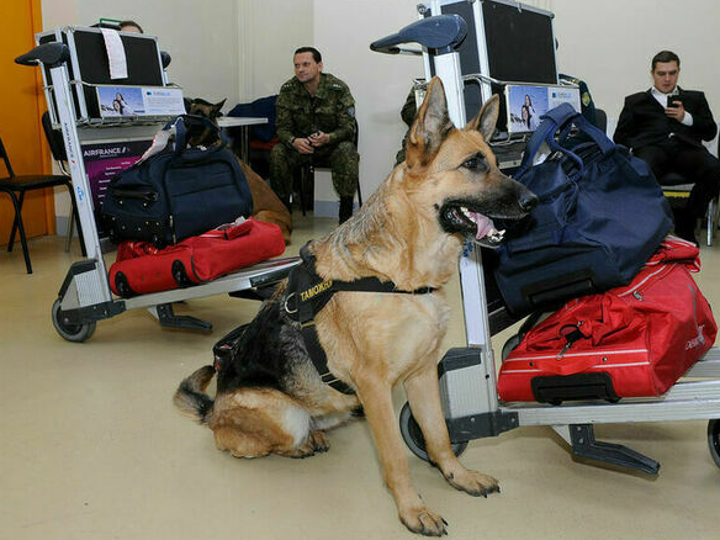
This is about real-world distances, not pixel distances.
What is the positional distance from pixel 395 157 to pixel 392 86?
26.9 inches

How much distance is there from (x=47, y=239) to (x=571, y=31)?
530cm

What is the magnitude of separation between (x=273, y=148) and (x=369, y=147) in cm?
98

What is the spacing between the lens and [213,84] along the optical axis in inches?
311

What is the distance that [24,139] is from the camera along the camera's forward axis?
5976 millimetres

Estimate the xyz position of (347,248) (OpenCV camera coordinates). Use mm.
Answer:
(-37, -63, 2160)

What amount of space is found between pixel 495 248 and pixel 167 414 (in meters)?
1.46

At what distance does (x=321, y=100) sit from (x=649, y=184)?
4.86m

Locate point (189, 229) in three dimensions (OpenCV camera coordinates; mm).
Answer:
(-814, -191, 3562)

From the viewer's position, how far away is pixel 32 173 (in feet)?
19.9

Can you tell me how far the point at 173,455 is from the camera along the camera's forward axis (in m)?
2.51

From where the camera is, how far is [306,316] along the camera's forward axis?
220cm

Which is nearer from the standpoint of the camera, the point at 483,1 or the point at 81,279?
the point at 483,1

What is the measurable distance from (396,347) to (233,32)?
7118 mm

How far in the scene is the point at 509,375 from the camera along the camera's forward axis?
7.39 ft

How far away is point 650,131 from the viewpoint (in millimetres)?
6241

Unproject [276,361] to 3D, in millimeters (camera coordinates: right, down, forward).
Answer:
(-252, 279, 2260)

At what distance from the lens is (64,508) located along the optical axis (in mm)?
2162

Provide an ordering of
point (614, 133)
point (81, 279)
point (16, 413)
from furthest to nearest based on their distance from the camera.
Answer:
point (614, 133)
point (81, 279)
point (16, 413)

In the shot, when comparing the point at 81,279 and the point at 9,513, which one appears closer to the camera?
the point at 9,513

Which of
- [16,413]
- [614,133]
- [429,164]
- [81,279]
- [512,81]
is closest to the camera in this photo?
[429,164]

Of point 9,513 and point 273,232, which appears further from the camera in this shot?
point 273,232

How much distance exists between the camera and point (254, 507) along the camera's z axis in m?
2.18
